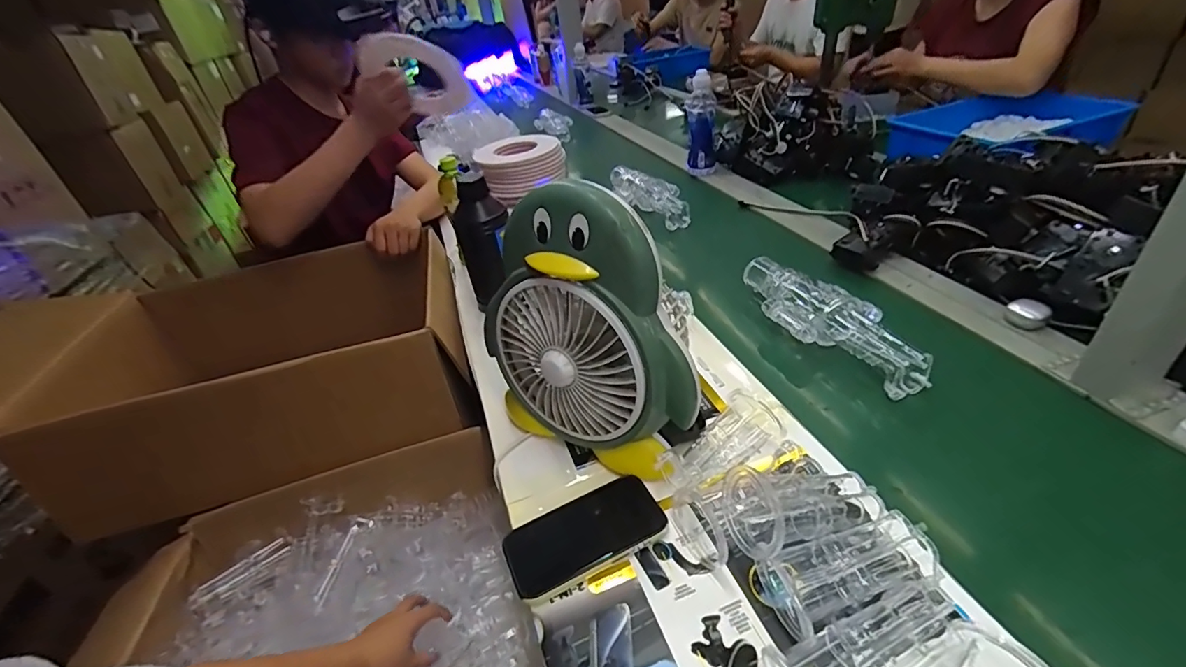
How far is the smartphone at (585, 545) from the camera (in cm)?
48.2
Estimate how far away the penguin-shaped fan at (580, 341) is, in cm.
51.0
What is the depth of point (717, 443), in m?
0.50
